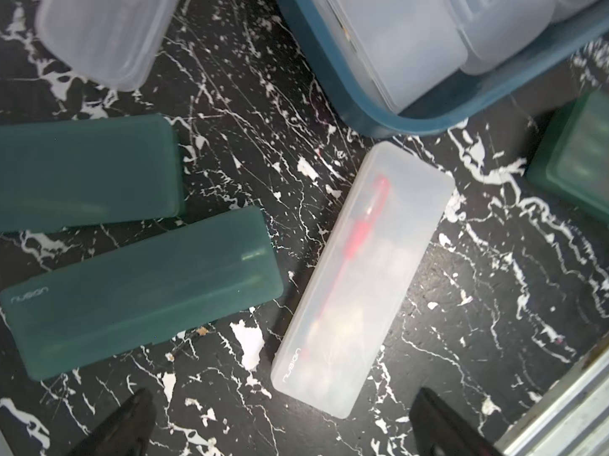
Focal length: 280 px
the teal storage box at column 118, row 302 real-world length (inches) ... 7.6
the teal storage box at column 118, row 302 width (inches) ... 2.7
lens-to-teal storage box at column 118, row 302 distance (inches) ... 8.0
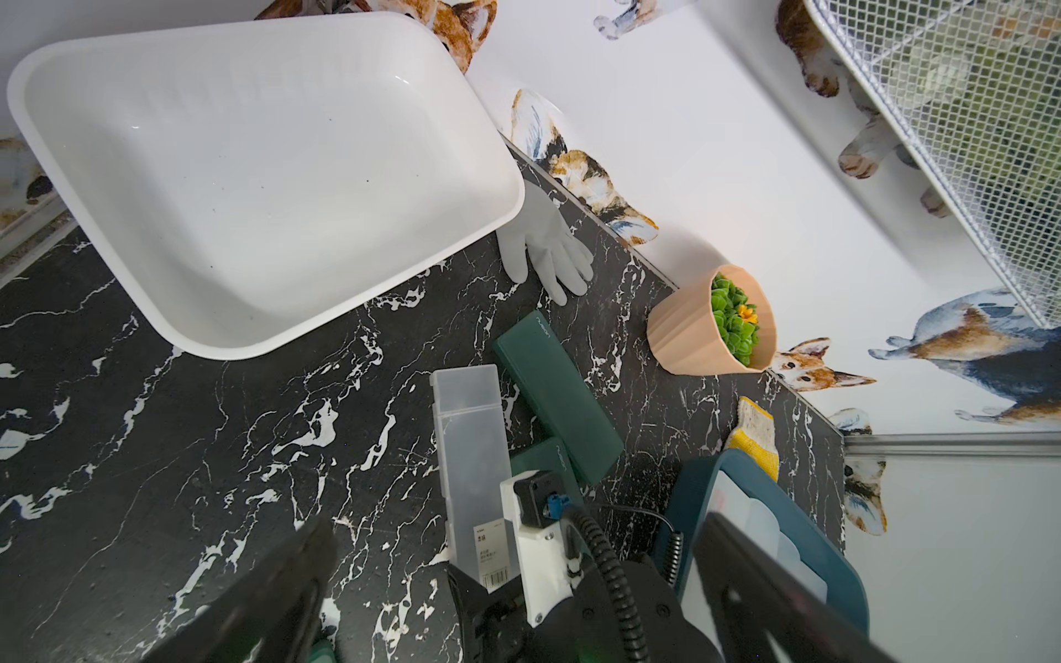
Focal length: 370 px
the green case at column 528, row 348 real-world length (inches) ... 7.7
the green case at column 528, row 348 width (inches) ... 2.8
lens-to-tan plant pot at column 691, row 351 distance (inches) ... 18.9
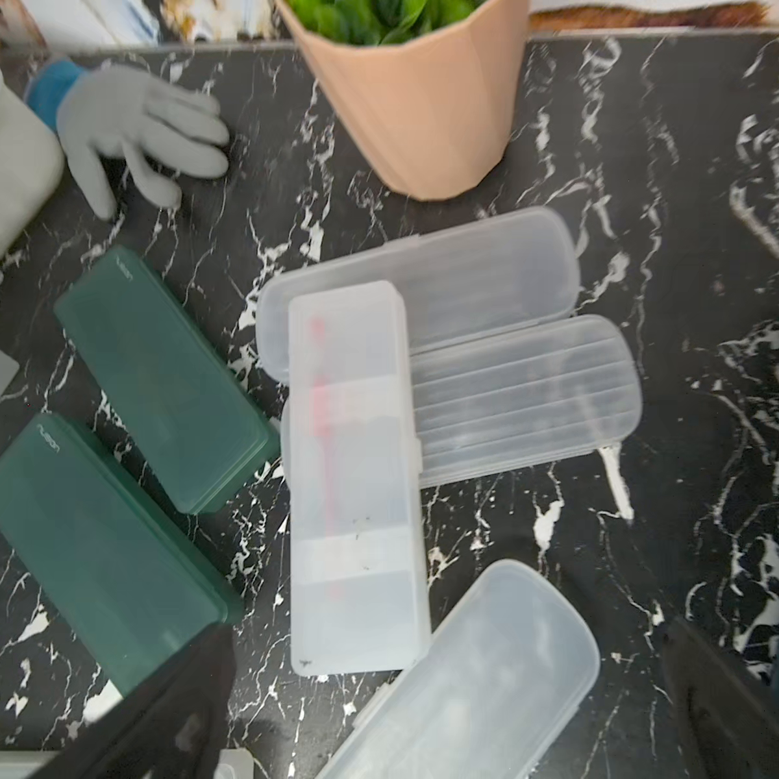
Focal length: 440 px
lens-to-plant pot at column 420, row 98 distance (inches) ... 9.1
